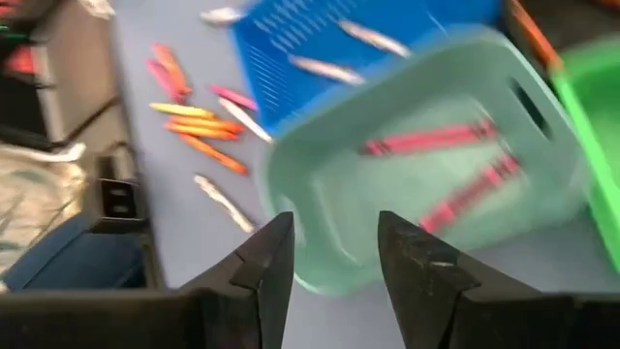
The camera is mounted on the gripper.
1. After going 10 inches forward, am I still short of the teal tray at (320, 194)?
No
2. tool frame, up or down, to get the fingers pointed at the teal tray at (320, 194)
Down
